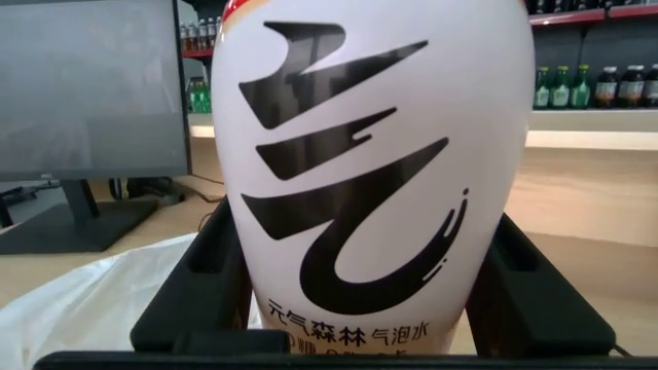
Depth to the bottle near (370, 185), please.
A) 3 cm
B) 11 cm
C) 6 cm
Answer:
C
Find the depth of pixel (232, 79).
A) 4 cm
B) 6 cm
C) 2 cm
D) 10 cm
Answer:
B
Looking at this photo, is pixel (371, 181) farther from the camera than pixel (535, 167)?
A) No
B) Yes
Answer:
A
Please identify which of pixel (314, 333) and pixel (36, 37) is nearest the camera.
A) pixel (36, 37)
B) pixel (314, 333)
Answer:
B
